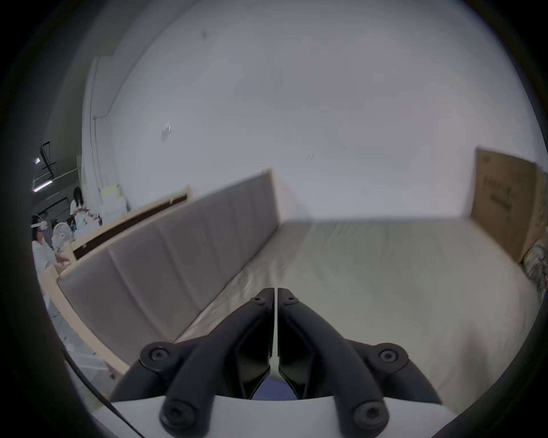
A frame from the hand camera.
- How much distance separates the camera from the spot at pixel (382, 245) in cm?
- 67.8 cm
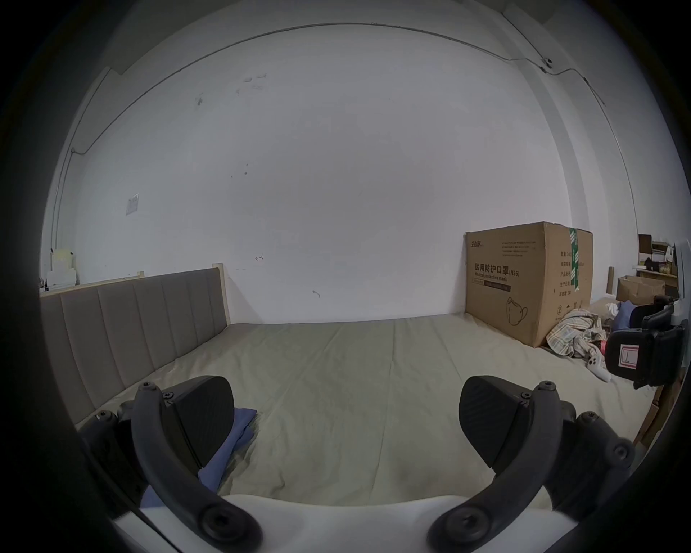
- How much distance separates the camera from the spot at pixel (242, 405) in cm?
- 42.2 cm
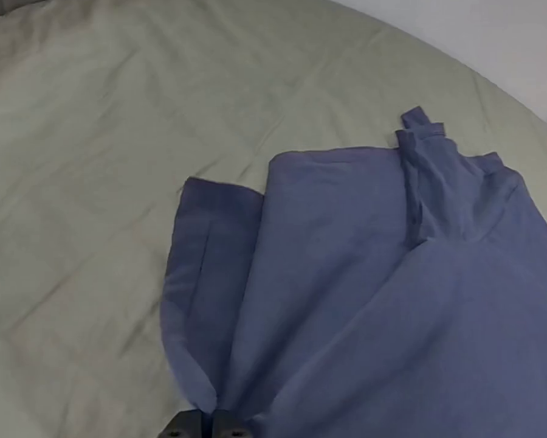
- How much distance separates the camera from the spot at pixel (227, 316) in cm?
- 17.9 cm
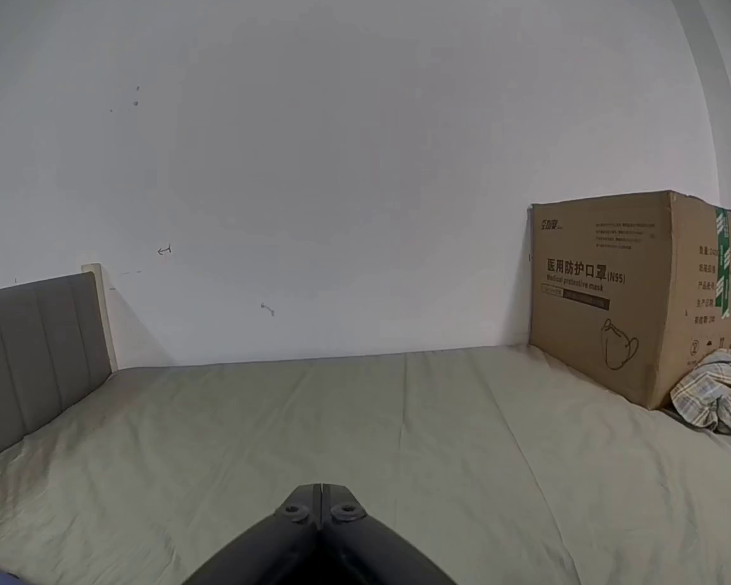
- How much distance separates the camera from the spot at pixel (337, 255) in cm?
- 112.4 cm
